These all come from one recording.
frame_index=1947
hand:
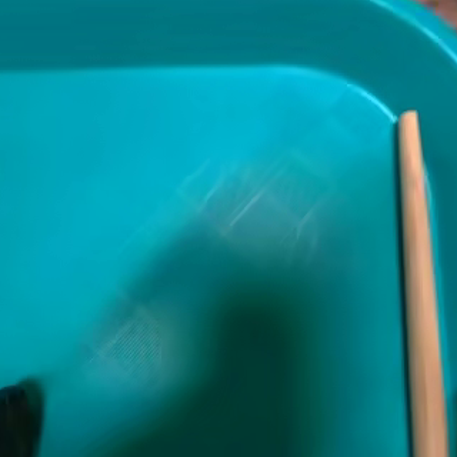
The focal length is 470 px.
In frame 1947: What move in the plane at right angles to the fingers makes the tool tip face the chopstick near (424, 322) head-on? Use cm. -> You'd go 3.8 cm right and 1.3 cm up.
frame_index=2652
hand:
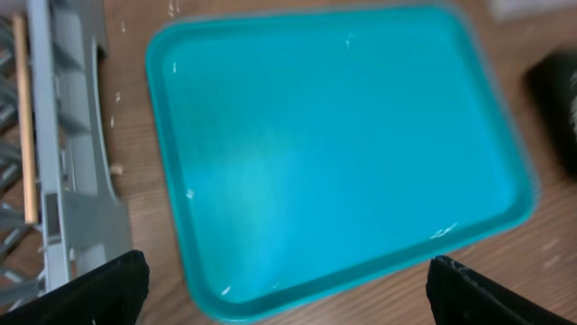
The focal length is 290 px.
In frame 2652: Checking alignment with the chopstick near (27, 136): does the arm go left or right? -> Left, that's it.
